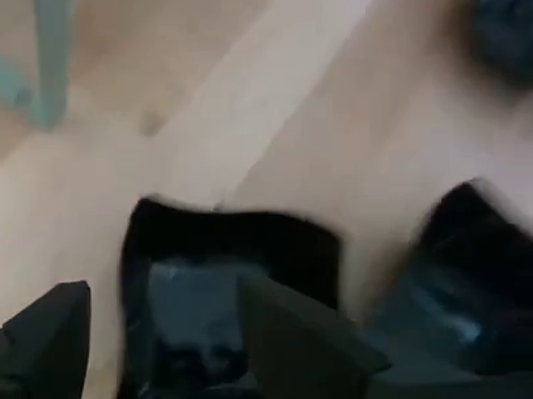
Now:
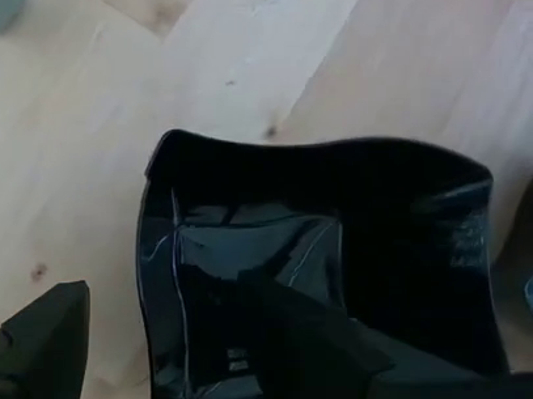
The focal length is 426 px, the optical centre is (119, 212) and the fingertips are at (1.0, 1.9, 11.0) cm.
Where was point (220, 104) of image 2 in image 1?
[187, 183]
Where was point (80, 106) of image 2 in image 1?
[93, 181]
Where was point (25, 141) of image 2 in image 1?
[55, 203]
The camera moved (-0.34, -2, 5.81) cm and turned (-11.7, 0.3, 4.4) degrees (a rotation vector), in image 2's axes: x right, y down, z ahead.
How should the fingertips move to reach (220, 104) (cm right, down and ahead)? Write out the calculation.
Match in image 1: (187, 183)
Lens distortion: small
Corrected for the turn = (187, 183) rotated by (11.7, -0.3, -4.4) degrees = (181, 88)
Shift in x = 181 − 220 = -39 px
Pixels from centre = 181 − 119 = 62 px
Depth = (focal length × move right − pixels from centre × move ahead) ÷ shift = (426 × (-0.34) − 62 × 5.81) ÷ (-39) = (-144.84 − 360.22) ÷ (-39) = -505.06 ÷ (-39) = 13.0 cm
Right of the camera = (x − centre x) × depth ÷ focal length = (220 − 119) × 13.0 ÷ 426 = 3.1 cm
Down from the camera = (y − centre y) × depth ÷ focal length = (104 − 212) × 13.0 ÷ 426 = -3.3 cm
Offset = (right, down, depth) − fingertips = (3.1, -3.3, 13.0) − (1.0, 1.9, 11.0) = (2.1, -5.2, 2.0) cm
Would closing now pinch that exact spot? no
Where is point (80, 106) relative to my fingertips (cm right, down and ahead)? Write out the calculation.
Match in image 1: (93, 181)
Lens distortion: small
Corrected for the turn = (93, 181) rotated by (11.7, -0.3, -4.4) degrees = (84, 93)
Shift in y = 93 − 106 = -13 px
Pixels from centre = 93 − 212 = -119 px
Depth = (focal length × move down − pixels from centre × move ahead) ÷ shift = (426 × (-2) − (-119) × 5.81) ÷ (-13) = (-852 − (-691.39)) ÷ (-13) = -160.61 ÷ (-13) = 12.4 cm
Right of the camera = (x − centre x) × depth ÷ focal length = (80 − 119) × 12.4 ÷ 426 = -1.1 cm
Down from the camera = (y − centre y) × depth ÷ focal length = (106 − 212) × 12.4 ÷ 426 = -3.1 cm
Offset = (right, down, depth) − fingertips = (-1.1, -3.1, 12.4) − (1.0, 1.9, 11.0) = (-2.1, -5.0, 1.4) cm
Would closing now pinch that exact spot? no
